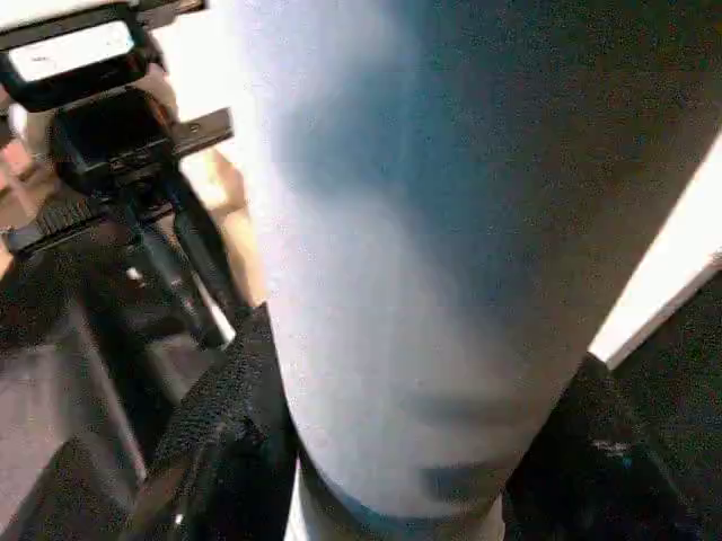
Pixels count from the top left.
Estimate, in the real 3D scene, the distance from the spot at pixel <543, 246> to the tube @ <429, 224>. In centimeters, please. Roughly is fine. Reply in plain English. The estimated distance from the tube @ <429, 224> to the spot at pixel <543, 246> is 1 centimeter.
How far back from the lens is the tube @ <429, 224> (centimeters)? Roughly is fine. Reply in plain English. The tube @ <429, 224> lies at roughly 4 centimeters from the camera.
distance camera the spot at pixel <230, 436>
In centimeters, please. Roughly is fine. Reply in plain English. Along the camera's viewing axis, the spot at pixel <230, 436> is 7 centimeters out.
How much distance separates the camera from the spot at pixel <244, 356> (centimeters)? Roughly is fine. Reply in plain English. Seen from the camera, the spot at pixel <244, 356> lies at a depth of 8 centimeters.
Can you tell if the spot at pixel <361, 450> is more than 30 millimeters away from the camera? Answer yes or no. yes
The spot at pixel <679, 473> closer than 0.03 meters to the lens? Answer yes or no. no
